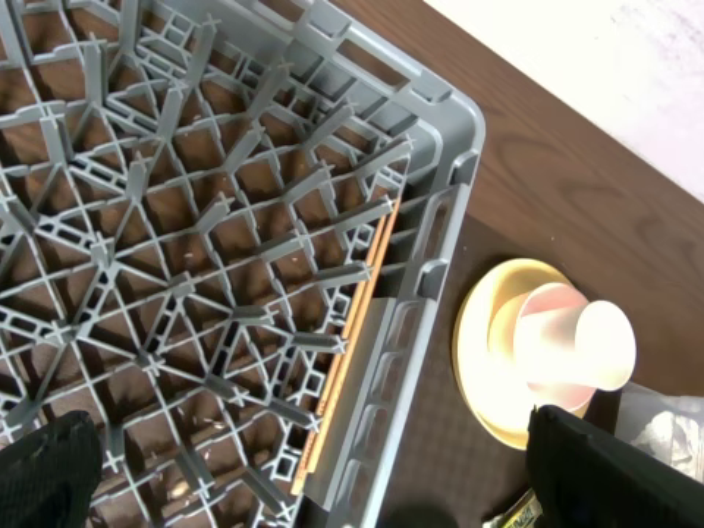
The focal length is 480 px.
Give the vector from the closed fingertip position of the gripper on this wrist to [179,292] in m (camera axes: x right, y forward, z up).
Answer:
(-0.117, 0.244, 0.013)

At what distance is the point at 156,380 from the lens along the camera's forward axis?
32.9 cm

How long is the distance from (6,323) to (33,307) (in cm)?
1.8

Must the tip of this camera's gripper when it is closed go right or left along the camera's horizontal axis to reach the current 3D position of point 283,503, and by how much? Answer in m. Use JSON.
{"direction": "left", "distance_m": 0.038}

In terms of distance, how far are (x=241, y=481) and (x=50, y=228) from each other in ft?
0.74

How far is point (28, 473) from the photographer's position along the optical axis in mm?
68

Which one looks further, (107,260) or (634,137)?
(634,137)

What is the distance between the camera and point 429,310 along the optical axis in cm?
34.1

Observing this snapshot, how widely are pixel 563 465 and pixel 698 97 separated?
1.964ft

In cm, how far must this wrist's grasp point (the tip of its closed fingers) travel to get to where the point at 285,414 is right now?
27.9

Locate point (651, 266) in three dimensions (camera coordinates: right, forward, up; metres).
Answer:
(0.374, 0.630, -0.003)

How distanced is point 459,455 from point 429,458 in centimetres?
3.5

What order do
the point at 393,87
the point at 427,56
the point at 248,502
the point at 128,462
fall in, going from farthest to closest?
the point at 427,56 > the point at 393,87 > the point at 248,502 > the point at 128,462

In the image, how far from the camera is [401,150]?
16.34 inches

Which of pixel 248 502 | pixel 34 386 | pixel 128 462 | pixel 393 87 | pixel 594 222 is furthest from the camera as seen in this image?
pixel 594 222

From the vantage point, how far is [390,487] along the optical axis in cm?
41.5

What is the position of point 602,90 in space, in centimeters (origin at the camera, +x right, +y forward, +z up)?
(28.0, 56.2, 19.6)

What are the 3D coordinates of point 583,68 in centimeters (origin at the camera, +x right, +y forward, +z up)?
(24.8, 53.7, 21.2)

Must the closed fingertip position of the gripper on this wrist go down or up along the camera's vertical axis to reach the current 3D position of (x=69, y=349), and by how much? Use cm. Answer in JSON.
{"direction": "down", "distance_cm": 2.4}

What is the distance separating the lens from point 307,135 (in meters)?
0.41

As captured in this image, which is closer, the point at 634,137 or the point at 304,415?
the point at 304,415

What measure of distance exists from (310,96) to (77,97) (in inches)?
7.30

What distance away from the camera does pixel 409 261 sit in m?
0.39

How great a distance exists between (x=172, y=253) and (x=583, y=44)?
459 millimetres

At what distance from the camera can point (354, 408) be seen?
0.36m

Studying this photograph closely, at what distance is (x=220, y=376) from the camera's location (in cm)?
34.8
